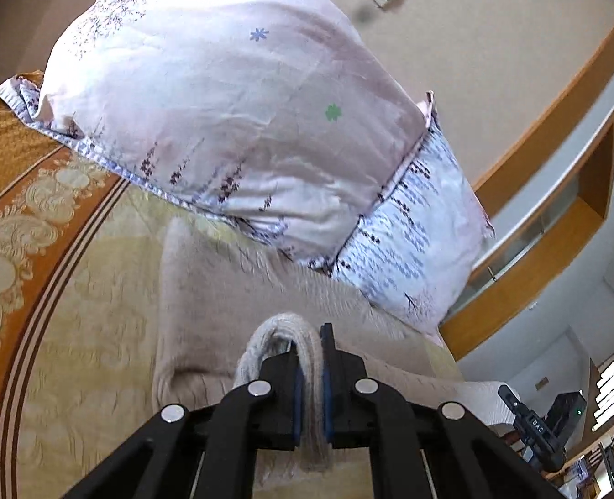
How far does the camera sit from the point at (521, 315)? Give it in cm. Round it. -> approximately 152 cm
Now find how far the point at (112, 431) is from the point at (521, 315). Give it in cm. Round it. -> approximately 219 cm
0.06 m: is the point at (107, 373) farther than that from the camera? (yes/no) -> yes
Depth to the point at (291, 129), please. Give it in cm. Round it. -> approximately 31 cm
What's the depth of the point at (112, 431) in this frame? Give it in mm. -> approximately 110 mm
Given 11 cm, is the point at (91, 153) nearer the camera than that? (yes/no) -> no
